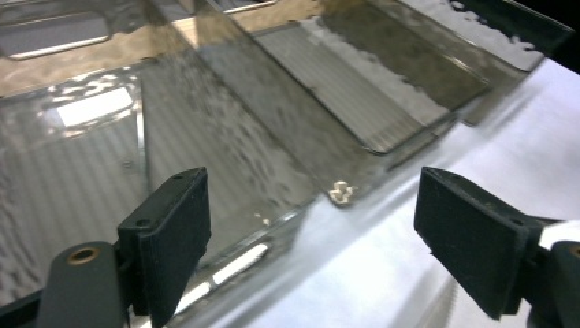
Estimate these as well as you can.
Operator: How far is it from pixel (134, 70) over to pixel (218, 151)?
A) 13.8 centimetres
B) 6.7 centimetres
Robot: A) 13.8 centimetres
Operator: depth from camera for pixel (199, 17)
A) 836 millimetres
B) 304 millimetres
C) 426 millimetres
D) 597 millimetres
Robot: B) 304 millimetres
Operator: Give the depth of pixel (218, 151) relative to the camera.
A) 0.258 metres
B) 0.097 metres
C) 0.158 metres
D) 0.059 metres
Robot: A) 0.258 metres
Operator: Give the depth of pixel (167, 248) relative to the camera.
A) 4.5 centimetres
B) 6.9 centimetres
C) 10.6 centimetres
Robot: B) 6.9 centimetres
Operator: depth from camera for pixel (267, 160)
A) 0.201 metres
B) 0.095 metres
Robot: A) 0.201 metres
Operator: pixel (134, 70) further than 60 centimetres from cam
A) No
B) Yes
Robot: A) No
